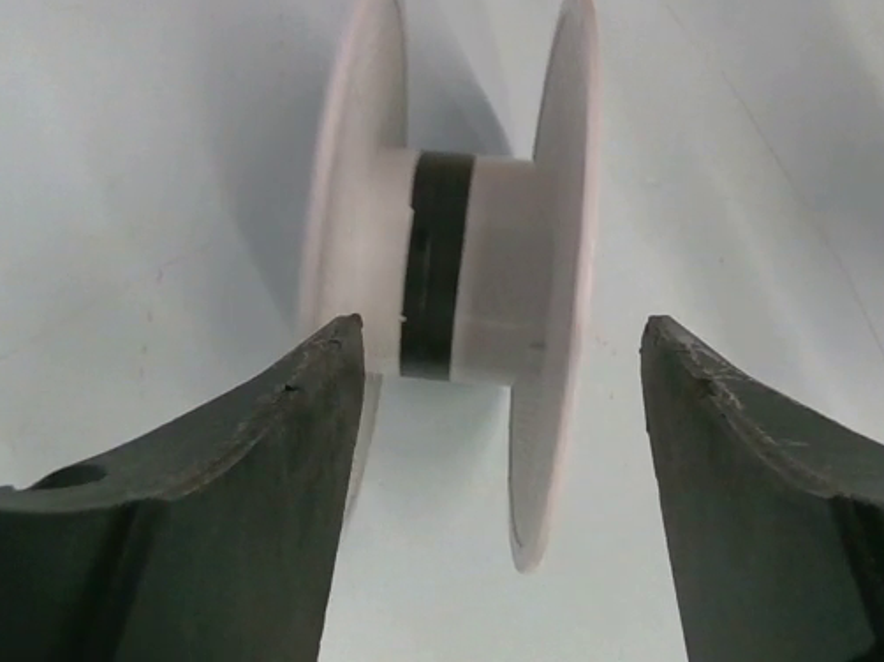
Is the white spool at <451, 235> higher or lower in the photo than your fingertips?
The white spool at <451, 235> is higher in the photo.
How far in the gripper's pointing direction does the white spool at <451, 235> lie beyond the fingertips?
Looks like 65mm.
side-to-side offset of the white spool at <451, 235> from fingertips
About 16mm to the left, I think.
